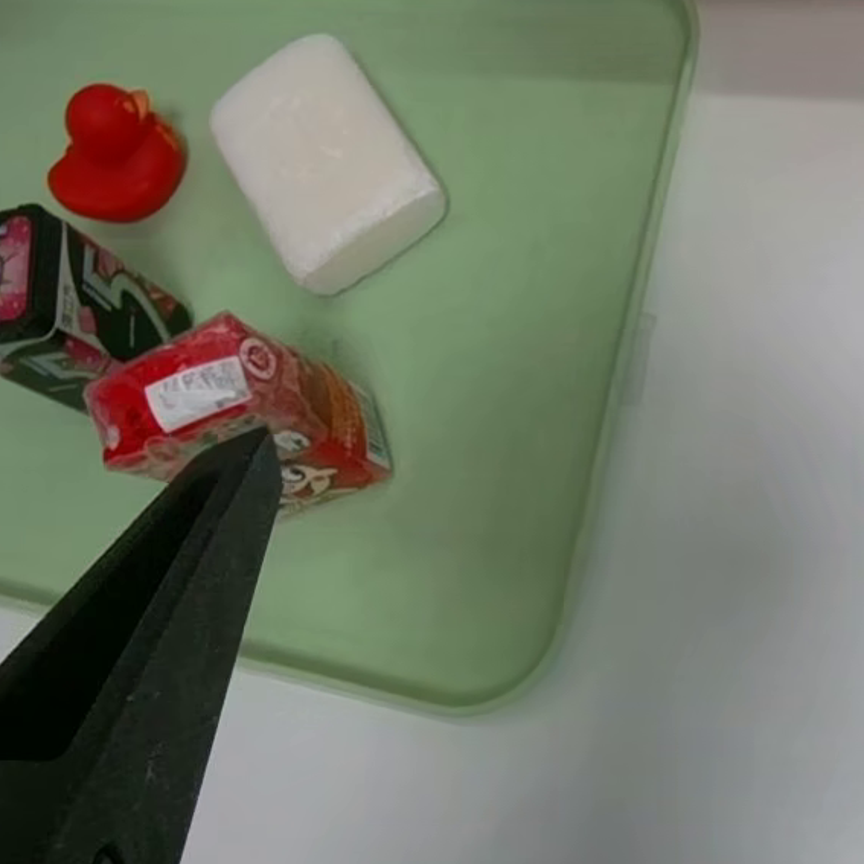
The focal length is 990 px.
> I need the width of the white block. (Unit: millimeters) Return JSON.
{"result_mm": 57}
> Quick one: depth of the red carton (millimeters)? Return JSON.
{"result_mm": 251}
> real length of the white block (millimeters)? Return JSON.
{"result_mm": 88}
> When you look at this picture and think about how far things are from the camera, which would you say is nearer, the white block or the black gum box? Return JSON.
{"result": "black gum box"}
